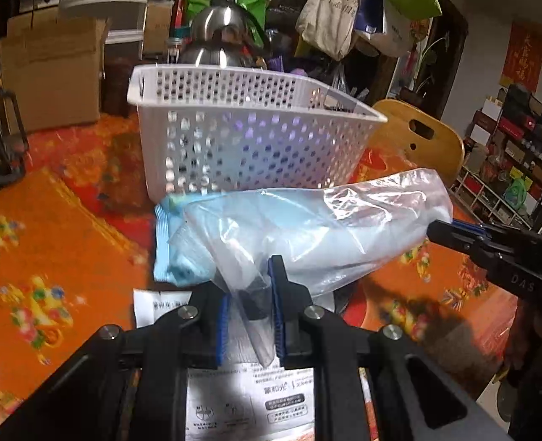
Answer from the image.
Operator: Which lies at a shorter distance from the camera: the spot at 372,180 or the white printed packet at 248,396?
Robot: the white printed packet at 248,396
Operator: Estimate the camera's range to the white perforated basket at 248,139. [millimetres]
Robot: about 224mm
Operator: Tell me whether the spot at 69,185 is closer to the camera than the spot at 211,49. Reply YES or NO.
Robot: YES
Operator: Check which of the spot at 76,32 and the spot at 254,282 is farther from the camera.
Robot: the spot at 76,32
Operator: Need the farther of the spot at 355,75 and the spot at 176,225 from the camera.
Robot: the spot at 355,75
